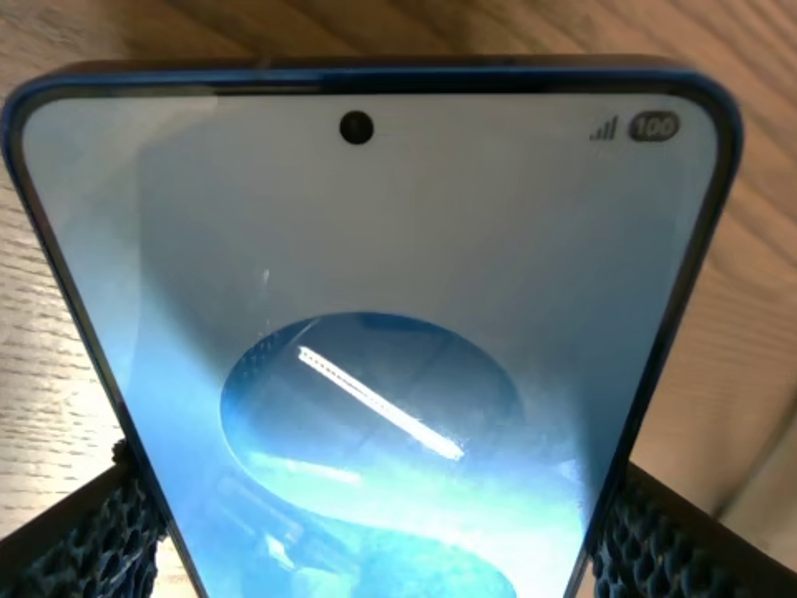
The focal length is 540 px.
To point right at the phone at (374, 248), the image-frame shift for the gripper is up.
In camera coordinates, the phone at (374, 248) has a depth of 6 centimeters.
